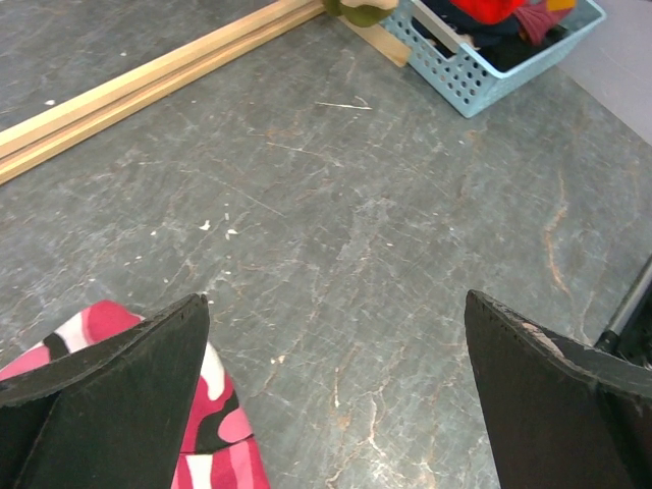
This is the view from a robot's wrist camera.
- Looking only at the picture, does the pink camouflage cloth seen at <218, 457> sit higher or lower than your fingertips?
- lower
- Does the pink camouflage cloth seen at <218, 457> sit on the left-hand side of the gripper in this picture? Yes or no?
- yes
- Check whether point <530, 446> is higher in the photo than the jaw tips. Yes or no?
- no
